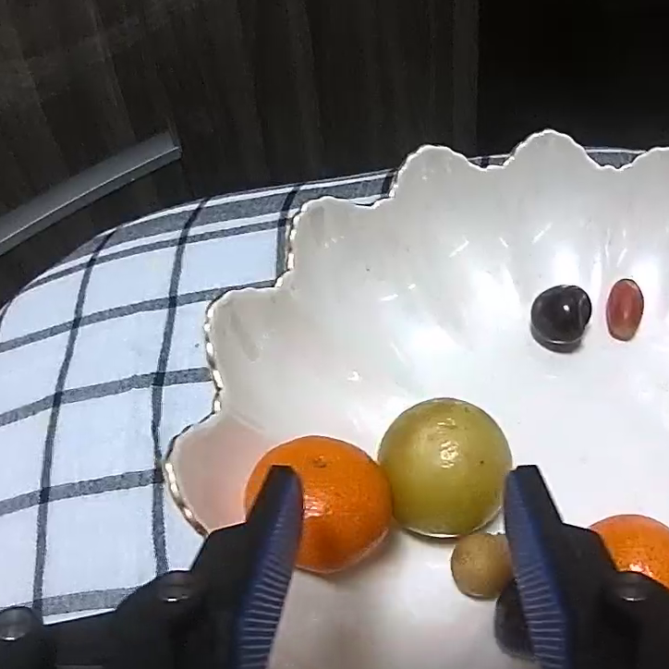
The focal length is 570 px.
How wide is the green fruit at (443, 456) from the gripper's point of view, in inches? 1.6 in.
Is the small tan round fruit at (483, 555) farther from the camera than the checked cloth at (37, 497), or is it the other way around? The checked cloth.
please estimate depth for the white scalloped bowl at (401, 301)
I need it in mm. 255 mm.
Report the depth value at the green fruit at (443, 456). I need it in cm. 17.8 cm.
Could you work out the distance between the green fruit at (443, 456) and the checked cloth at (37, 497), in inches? 7.4 in.
